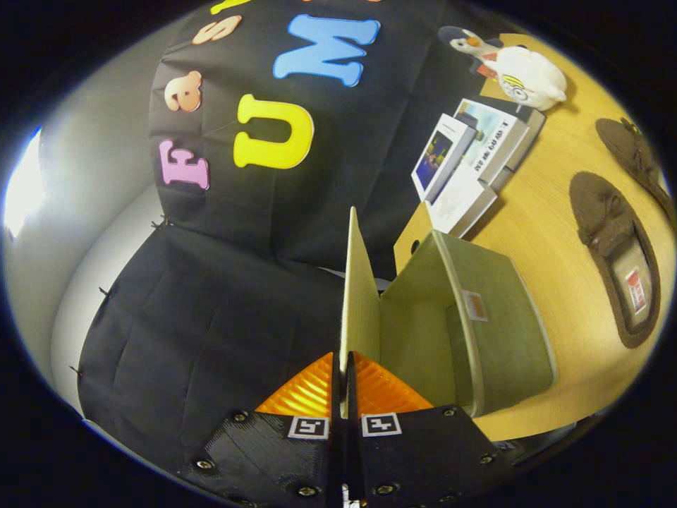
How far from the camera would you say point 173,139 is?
696 mm

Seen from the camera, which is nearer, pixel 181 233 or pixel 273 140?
pixel 273 140

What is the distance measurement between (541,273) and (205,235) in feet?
4.275

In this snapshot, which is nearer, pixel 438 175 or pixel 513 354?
pixel 513 354

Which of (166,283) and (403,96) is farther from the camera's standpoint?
(166,283)

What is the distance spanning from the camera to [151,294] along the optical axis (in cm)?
73.3

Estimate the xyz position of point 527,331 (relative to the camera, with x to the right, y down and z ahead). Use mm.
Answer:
(229, 106, 196)

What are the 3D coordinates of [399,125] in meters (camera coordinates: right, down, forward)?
(0.197, -0.486, 0.636)

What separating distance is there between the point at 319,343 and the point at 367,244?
54.0 cm

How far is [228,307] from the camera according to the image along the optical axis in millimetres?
838

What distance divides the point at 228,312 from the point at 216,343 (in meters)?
0.156

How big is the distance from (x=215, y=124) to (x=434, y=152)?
2.562 ft

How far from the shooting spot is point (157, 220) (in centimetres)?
104.4

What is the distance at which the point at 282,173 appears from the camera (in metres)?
0.824

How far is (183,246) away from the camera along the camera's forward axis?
965 millimetres

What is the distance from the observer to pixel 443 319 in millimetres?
421

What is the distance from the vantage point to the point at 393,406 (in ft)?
0.245

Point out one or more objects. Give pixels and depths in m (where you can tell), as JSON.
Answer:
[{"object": "wooden table", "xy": [546, 233]}, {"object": "pale wall", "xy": [88, 233]}, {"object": "green storage box", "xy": [498, 331], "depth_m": 0.183}]
